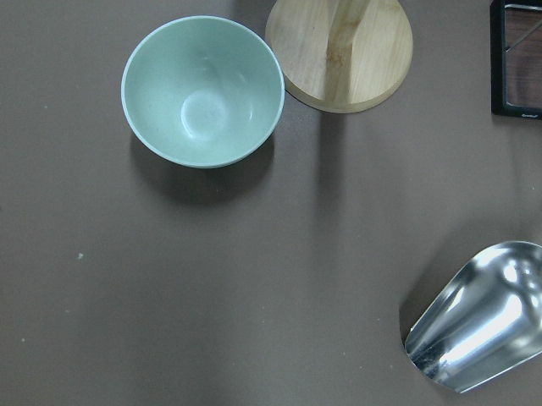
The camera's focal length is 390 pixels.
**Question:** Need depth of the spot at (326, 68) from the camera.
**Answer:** 15.1 inches

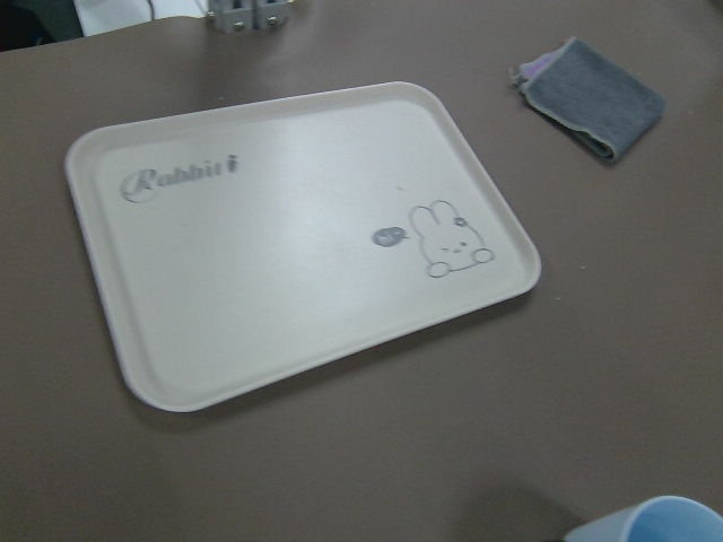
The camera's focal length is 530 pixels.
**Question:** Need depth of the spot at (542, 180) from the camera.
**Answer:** 18.2 inches

